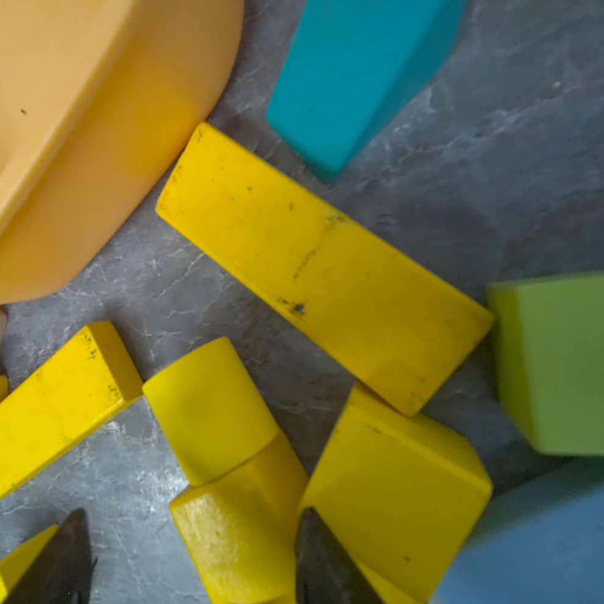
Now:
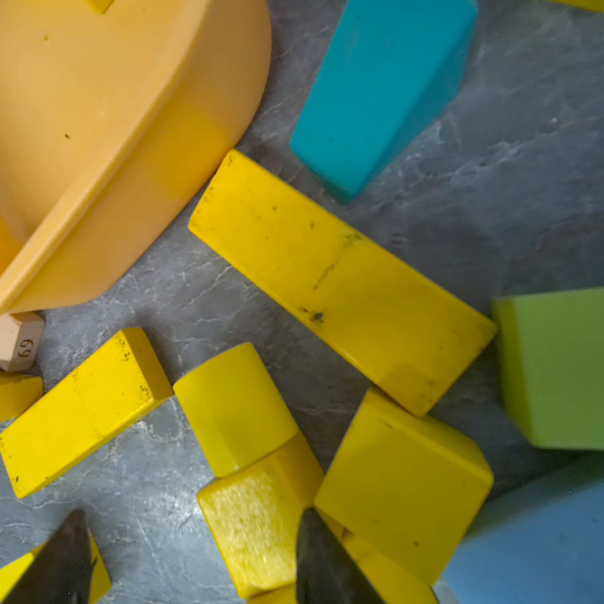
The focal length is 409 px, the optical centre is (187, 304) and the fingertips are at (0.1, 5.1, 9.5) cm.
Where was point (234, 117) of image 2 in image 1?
[203, 86]
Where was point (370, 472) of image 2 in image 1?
[357, 479]
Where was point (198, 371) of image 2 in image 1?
[171, 369]
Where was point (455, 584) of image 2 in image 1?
[449, 598]
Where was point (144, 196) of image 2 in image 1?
[101, 176]
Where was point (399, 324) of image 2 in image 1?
[387, 315]
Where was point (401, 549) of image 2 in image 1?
[391, 565]
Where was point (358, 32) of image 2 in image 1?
out of view
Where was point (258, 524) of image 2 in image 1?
[236, 536]
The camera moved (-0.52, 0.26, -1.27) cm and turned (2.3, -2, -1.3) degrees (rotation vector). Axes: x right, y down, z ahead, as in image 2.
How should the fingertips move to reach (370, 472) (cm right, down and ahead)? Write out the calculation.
In image 1: (357, 479)
Lens distortion: small
With the camera's turn undone = (357, 479) rotated by (-2.3, 2, 1.3) degrees = (373, 506)
Parallax in y = 506 - 472 = 34 px
Pixels from centre = 506 - 304 = 202 px
Depth = (focal length * move down - pixels from centre * move ahead) / parallax = (409 * 0.26 - 202 * (-1.27)) / 34 = (106.34 - (-256.54)) / 34 = 362.88 / 34 = 10.7 cm
Right of the camera ≈ 4.8 cm
Down from the camera ≈ 4.1 cm
From the fingertips = (right, down, depth) - fingertips = (4.8, 4.1, 10.7) - (0.1, 5.1, 9.5) = (4.7, -1.0, 1.2) cm
Would the fingertips close on that exact spot? no
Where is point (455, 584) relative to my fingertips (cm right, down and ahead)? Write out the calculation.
In image 1: (449, 598)
Lens distortion: small
With the camera's turn undone = (449, 598) rotated by (-2.3, 2, 1.3) degrees = (471, 638)
Parallax in y = 638 - 584 = 54 px
Pixels from centre = 638 - 304 = 334 px
Depth = (focal length * move down - pixels from centre * move ahead) / parallax = (409 * 0.26 - 334 * (-1.27)) / 54 = (106.34 - (-424.18)) / 54 = 530.52 / 54 = 9.8 cm
Right of the camera ≈ 6.4 cm
Down from the camera ≈ 6.3 cm
From the fingertips = (right, down, depth) - fingertips = (6.4, 6.3, 9.8) - (0.1, 5.1, 9.5) = (6.3, 1.2, 0.3) cm
Would the fingertips close on that exact spot? no
